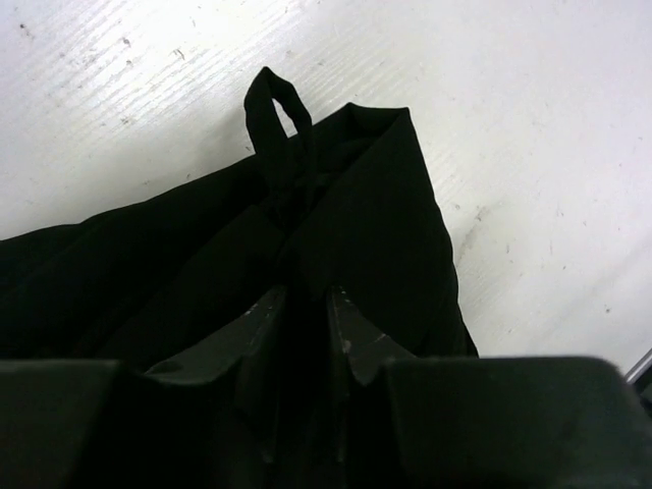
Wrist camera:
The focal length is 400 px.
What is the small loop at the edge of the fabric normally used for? A loop like that is normally used for hanging the item up.
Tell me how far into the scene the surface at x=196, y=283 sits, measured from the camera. Estimated at 6.5 in.
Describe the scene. A piece of black fabric with folds and a small loop lies on a pale, scuffed surface. The dark gripper fingers are at the bottom of the view, over the fabric.
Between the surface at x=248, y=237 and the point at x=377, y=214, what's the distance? That's roughly 2.2 in.
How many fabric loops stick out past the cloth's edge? One fabric loop sticks out past the edge.
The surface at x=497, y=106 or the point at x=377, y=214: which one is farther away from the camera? The surface at x=497, y=106 lies farther out.
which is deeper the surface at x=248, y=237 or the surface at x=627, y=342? The surface at x=627, y=342, it's more distant.
